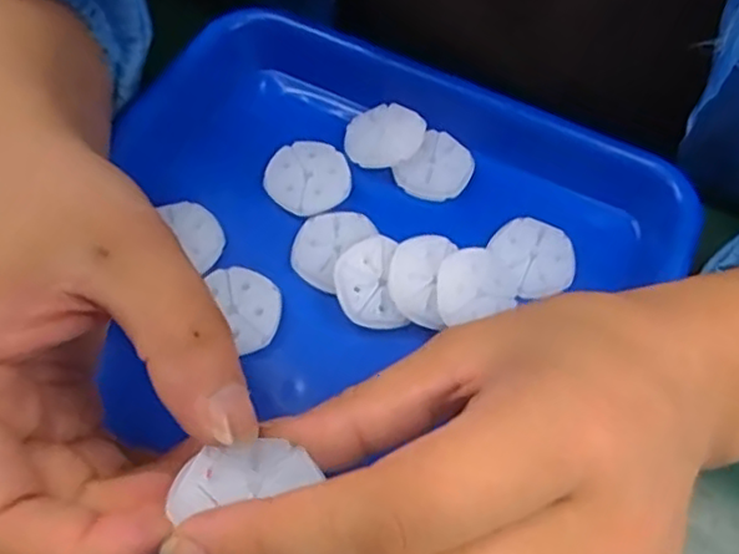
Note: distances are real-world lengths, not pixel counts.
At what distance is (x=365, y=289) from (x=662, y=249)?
128 mm

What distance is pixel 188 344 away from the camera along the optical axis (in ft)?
0.573

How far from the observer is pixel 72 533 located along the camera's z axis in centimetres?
16.4

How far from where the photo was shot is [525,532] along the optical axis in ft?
0.472

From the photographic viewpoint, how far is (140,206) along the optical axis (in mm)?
199

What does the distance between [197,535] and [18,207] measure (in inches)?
4.41

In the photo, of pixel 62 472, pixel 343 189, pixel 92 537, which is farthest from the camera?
pixel 343 189

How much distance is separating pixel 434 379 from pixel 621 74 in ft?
0.604

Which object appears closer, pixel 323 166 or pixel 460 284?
pixel 460 284

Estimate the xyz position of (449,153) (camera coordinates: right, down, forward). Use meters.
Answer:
(0.038, -0.059, 0.332)

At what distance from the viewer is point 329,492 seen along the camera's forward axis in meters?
0.143

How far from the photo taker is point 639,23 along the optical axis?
27.7 cm

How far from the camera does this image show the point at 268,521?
0.471 ft

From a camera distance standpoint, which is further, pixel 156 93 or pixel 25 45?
pixel 156 93

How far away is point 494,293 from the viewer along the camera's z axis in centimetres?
28.7

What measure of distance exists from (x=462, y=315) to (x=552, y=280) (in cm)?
4.9

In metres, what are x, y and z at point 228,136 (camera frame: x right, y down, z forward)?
(-0.070, -0.071, 0.357)

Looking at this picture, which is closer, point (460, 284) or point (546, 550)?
point (546, 550)

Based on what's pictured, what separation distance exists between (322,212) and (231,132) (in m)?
0.078

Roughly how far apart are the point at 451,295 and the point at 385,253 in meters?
0.033

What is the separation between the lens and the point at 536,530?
14.5cm

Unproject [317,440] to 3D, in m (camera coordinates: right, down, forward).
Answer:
(-0.014, 0.044, 0.189)

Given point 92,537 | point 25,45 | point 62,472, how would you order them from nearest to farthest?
1. point 92,537
2. point 62,472
3. point 25,45
